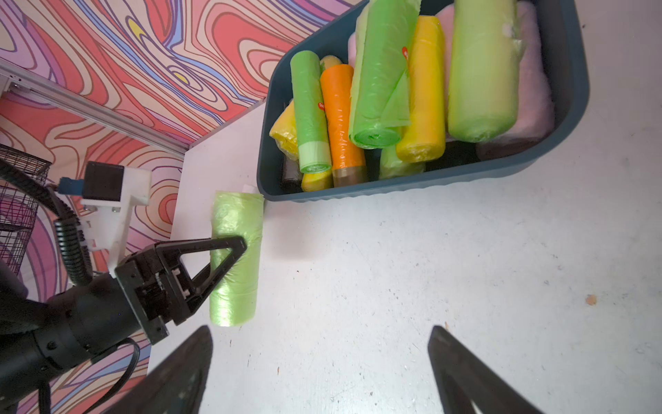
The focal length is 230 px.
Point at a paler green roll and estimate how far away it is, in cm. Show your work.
Location: (304, 63)
Endpoints: (304, 50), (316, 172)
Size in the image = √((316 - 304)² + (172 - 50)²) = 123 px
Actual size ≈ 15.4 cm
Distance from the camera = focal length · actual size / size in the image = 230 · 15.4 / 123 = 28.8 cm
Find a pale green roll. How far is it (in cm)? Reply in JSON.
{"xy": [486, 58], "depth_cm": 19.0}
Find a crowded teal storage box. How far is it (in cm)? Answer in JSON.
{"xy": [564, 61], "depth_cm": 17.9}
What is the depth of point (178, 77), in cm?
53.0
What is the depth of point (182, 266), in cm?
22.4
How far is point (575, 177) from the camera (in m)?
0.21
